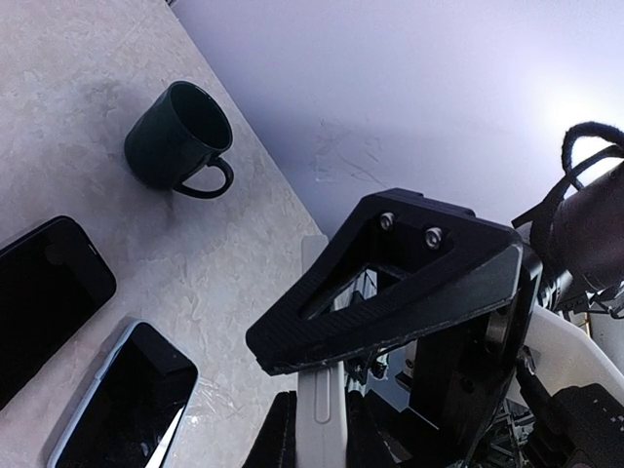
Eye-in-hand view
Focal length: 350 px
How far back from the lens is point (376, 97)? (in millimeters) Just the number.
619

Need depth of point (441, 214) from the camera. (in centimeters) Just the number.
10.1

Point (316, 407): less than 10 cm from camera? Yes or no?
Yes.

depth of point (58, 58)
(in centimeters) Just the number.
26.7

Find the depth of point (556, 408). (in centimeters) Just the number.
8.5

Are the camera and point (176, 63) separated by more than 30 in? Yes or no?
No.

